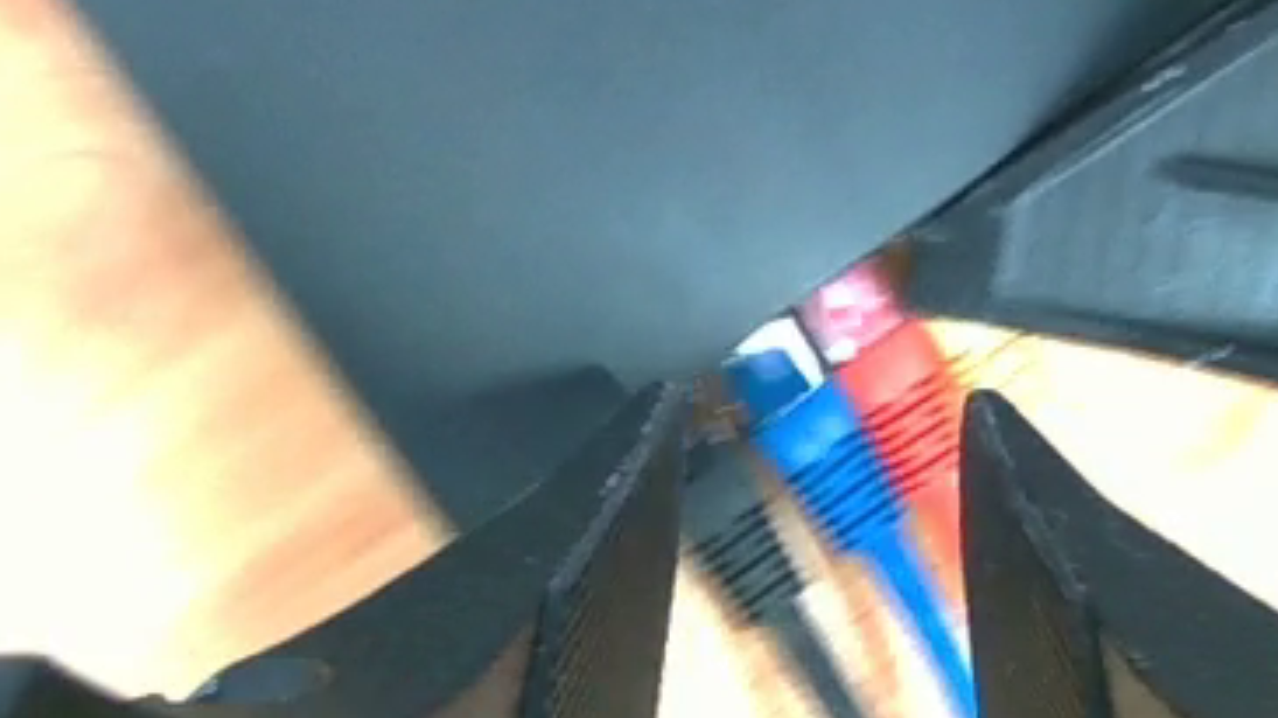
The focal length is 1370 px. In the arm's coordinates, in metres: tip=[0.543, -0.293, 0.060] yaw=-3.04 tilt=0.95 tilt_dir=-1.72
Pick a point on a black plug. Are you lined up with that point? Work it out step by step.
Black plug: at (733, 541)
Spot straight below the gripper: (761, 416)
Gap right in the picture ≈ -0.004 m
Gap up in the picture ≈ -0.016 m
Picture right, in the arm's axes = (cos(yaw), sin(yaw)) = (cos(-3.04), sin(-3.04)) = (-0.995, -0.101)
Picture up, in the arm's axes = (-sin(yaw), cos(yaw)) = (0.101, -0.995)
Move = gap right · picture right + gap up · picture up = -0.004 · (-0.995, -0.101) + (-0.016) · (0.101, -0.995) = (0.002, 0.016) m
Goal = tip + move = (0.543, -0.293) + (0.002, 0.016) = (0.545, -0.277) m
Length of the move = √(0.002² + 0.016²) = 0.016 m
Lined up (within 0.02 m)? 0.016 < 0.02, so yes
